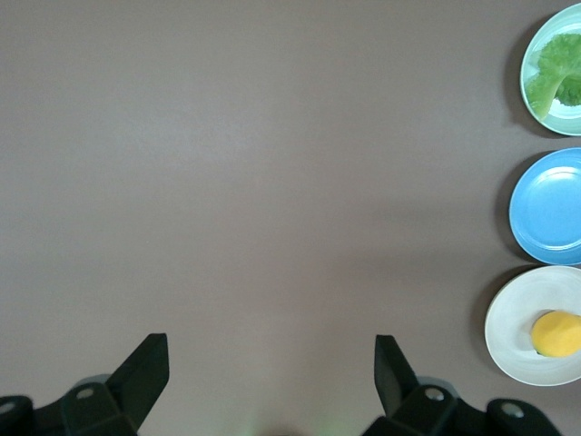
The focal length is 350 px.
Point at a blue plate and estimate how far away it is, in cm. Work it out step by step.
Position in the image: (546, 202)
Edge pixels: (545, 156), (545, 262)
Span in pixels = 262 - 156 = 106 px
True span ~ 17.9 cm
Distance = focal length * true span / span in pixels = 350 * 17.9 / 106 = 59.1 cm
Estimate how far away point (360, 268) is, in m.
0.637
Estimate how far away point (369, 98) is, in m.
0.588
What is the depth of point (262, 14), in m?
0.574
